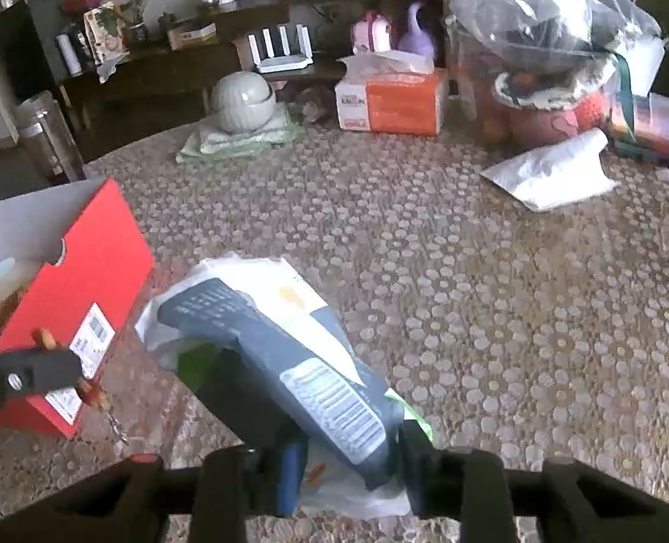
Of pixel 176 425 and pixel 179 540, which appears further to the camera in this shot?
pixel 176 425

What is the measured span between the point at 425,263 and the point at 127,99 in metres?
2.255

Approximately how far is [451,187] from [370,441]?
0.402 metres

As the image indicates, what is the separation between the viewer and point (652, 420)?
254mm

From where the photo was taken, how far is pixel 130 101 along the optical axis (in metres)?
2.327

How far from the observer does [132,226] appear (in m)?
0.416

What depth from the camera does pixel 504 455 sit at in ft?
0.856

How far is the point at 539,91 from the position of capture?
45.8 centimetres

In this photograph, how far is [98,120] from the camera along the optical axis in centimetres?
233.8

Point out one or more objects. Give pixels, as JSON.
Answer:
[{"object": "lace-covered bench", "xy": [522, 293]}]

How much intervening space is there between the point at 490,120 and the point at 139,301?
0.439 metres

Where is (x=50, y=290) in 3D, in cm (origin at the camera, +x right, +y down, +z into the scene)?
(-21.4, 1.0, 30.8)

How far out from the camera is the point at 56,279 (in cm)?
31.6

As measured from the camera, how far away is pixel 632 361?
0.292 metres

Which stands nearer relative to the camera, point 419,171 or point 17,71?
point 419,171

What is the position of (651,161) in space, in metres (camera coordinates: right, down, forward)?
(0.391, -0.148, 0.478)

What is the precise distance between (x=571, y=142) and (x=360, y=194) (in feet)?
0.768

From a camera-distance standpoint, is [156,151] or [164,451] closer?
[164,451]
